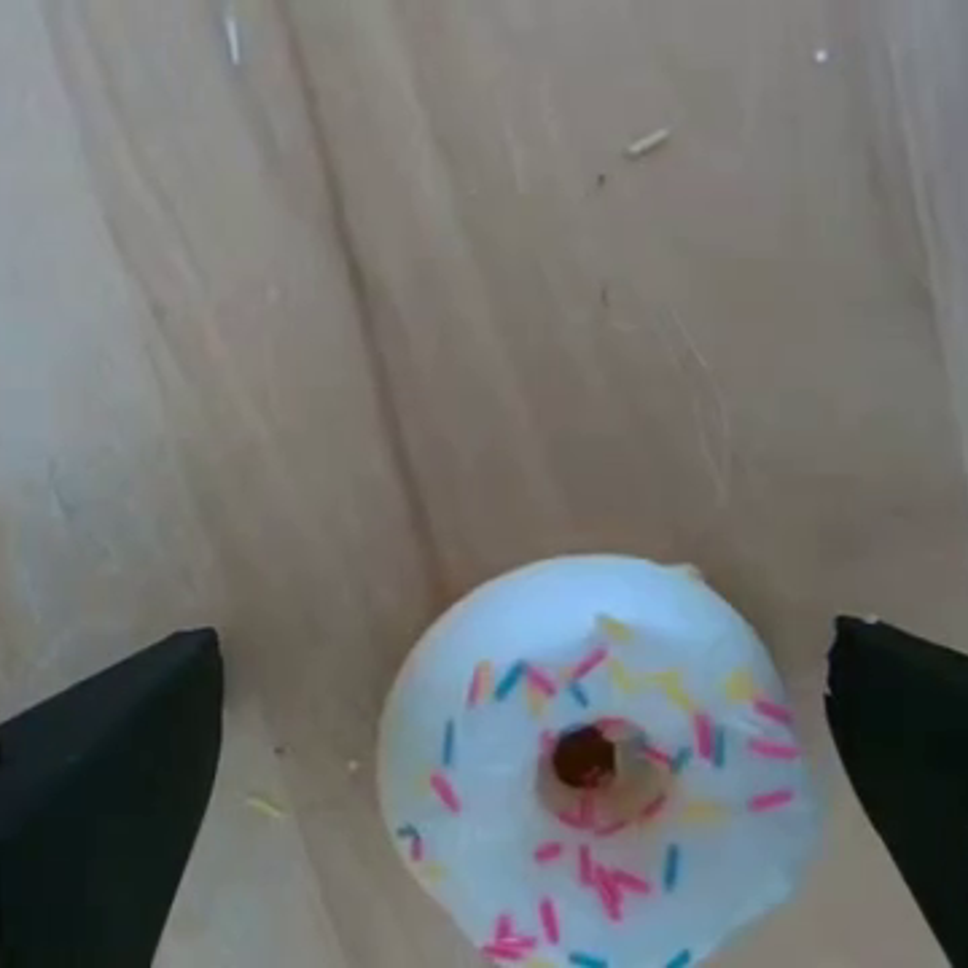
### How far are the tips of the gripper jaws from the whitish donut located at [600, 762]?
Roughly 1.9 cm.

